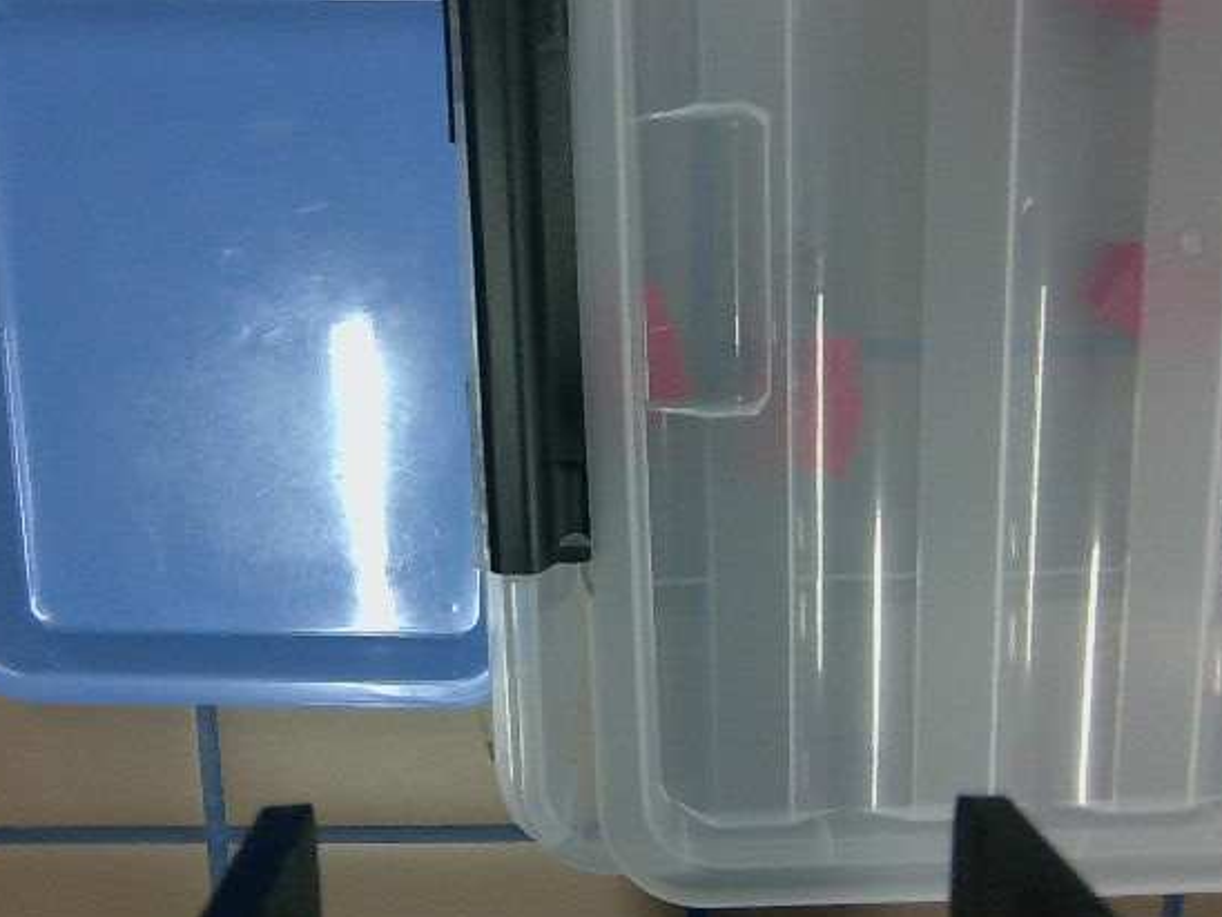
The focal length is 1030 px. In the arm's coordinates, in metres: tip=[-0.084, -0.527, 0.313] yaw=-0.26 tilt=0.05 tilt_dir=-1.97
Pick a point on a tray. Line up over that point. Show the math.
Tray: pixel (208, 338)
Spot straight below the gripper: (598, 577)
Gap right in the image ≈ -0.165 m
Gap up in the image ≈ 0.062 m
Image right, in the arm's axes = (cos(yaw), sin(yaw)) = (cos(-0.26), sin(-0.26)) = (0.966, -0.257)
Image up, in the arm's axes = (-sin(yaw), cos(yaw)) = (0.257, 0.966)
Move = gap right × image right + gap up × image up = -0.165 × (0.966, -0.257) + 0.062 × (0.257, 0.966) = (-0.143, 0.102) m
Goal = tip + move = (-0.084, -0.527) + (-0.143, 0.102) = (-0.227, -0.425) m
Distance to move = √((-0.143)² + 0.102²) = 0.176 m
Already lined up (within 0.02 m)? 0.176 ≥ 0.02, so no
